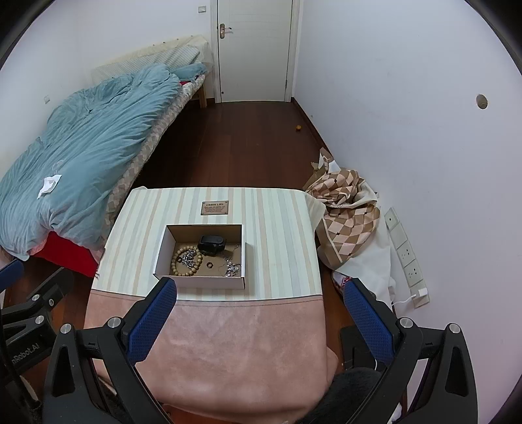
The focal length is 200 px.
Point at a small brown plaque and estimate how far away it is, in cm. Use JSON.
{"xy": [214, 207], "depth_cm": 53.9}
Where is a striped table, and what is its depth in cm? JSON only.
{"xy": [281, 234], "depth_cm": 49.4}
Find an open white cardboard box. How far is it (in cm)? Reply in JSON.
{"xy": [199, 281], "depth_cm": 36.4}
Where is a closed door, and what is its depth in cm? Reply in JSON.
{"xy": [254, 49], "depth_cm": 160.8}
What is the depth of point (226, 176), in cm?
129.0
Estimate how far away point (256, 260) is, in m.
0.450
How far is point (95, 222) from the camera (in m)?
0.454
